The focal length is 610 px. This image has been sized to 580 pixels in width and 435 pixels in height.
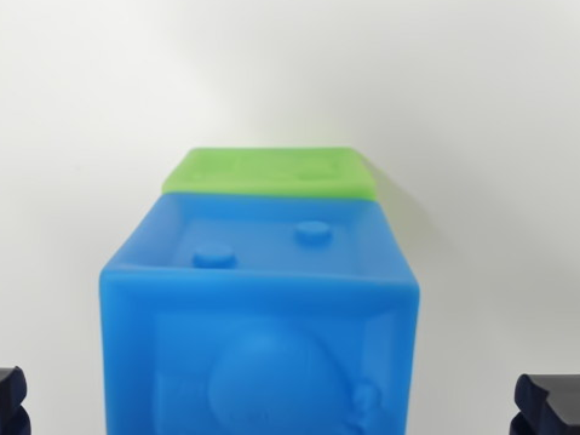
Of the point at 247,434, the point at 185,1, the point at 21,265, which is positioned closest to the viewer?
the point at 247,434

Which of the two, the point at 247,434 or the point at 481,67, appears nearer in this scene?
the point at 247,434

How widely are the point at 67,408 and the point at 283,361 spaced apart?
14.8cm

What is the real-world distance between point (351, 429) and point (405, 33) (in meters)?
0.125

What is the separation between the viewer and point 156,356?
0.107m

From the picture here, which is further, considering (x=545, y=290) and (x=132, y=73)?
(x=545, y=290)

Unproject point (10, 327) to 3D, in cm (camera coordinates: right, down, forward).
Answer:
(-9.8, 3.9, 21.4)

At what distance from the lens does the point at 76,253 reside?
207 mm

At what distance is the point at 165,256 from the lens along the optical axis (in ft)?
0.365

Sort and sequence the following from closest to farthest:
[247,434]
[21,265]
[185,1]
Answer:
[247,434], [185,1], [21,265]

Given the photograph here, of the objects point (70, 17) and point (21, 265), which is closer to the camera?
point (70, 17)

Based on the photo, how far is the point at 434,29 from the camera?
18.9 centimetres

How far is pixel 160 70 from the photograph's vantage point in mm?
191

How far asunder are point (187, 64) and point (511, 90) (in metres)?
0.102

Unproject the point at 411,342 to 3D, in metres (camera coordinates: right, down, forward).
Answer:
(0.021, 0.022, 0.108)

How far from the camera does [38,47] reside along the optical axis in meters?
0.189

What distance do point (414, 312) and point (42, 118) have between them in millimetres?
141

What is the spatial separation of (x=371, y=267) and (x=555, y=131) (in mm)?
118

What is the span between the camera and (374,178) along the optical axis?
202mm

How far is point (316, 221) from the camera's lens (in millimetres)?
134

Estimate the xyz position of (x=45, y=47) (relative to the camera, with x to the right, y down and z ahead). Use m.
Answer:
(-0.075, -0.052, 0.189)

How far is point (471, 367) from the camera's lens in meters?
0.221

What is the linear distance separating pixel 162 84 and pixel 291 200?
7.0cm
